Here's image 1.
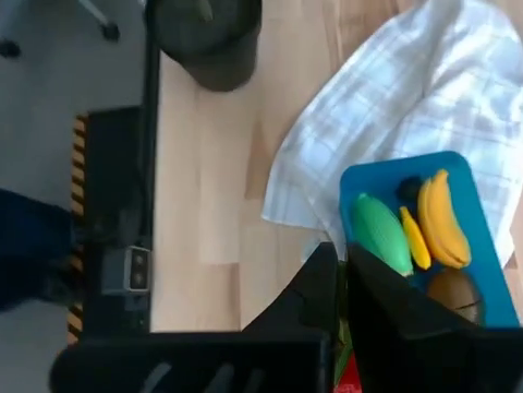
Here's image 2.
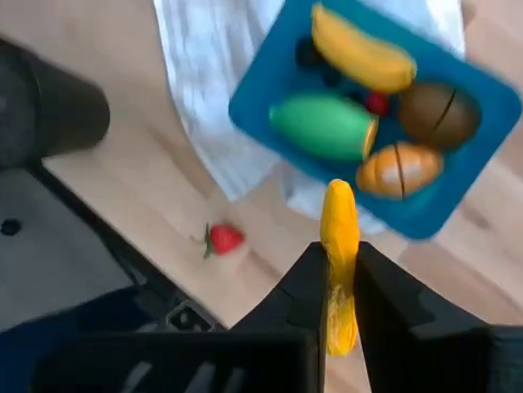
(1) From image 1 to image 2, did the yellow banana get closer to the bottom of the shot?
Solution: no
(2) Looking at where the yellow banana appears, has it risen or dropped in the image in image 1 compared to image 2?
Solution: dropped
